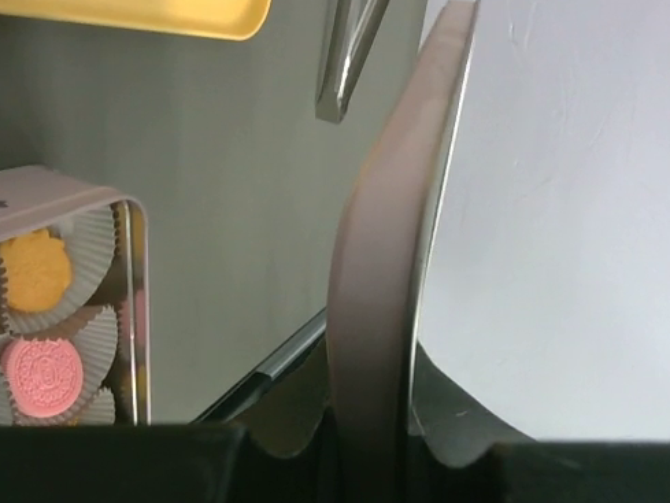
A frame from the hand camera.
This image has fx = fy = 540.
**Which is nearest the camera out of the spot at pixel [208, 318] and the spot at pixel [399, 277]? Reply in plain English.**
Of the spot at pixel [399, 277] and the spot at pixel [208, 318], the one nearer the lens is the spot at pixel [399, 277].

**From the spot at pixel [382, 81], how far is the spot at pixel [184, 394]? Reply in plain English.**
Measured in 3D, the distance from the spot at pixel [382, 81] to the spot at pixel [184, 394] is 42.2 cm.

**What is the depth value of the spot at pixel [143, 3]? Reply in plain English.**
The depth of the spot at pixel [143, 3] is 29.8 cm.

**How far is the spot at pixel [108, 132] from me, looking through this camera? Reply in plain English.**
The spot at pixel [108, 132] lies at roughly 30.6 cm from the camera.

